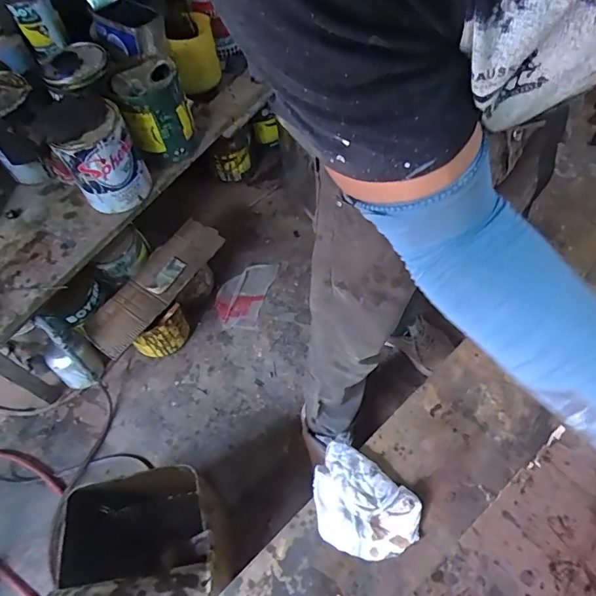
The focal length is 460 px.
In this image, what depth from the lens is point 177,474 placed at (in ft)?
2.943

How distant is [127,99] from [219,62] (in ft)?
1.409

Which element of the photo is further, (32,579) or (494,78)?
(32,579)

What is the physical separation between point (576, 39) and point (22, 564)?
1.353 metres

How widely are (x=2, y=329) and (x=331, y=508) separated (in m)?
0.789

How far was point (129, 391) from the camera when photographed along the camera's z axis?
1.263m

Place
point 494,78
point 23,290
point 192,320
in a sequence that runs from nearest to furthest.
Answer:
point 494,78 → point 23,290 → point 192,320

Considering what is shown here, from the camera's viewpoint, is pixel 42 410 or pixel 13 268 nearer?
pixel 13 268

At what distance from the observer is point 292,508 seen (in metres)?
1.097

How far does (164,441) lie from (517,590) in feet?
2.838

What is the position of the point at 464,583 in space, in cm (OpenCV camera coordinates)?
(22.3, 38.3, 62.1)

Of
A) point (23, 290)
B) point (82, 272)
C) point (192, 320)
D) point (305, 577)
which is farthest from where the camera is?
point (192, 320)

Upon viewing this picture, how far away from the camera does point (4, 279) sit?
40.93 inches

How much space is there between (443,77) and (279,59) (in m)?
0.082

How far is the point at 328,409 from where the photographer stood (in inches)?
38.05

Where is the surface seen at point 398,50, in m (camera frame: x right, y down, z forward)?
(0.045, -0.111, 0.208)

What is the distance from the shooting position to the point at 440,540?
652 mm

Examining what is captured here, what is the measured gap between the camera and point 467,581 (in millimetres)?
622

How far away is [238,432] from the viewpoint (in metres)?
1.179

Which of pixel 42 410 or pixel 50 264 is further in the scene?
pixel 42 410

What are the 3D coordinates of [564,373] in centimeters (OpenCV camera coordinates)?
(16.5, 4.7, 28.8)

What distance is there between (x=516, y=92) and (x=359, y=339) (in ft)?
1.662

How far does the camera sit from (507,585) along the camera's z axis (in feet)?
2.027
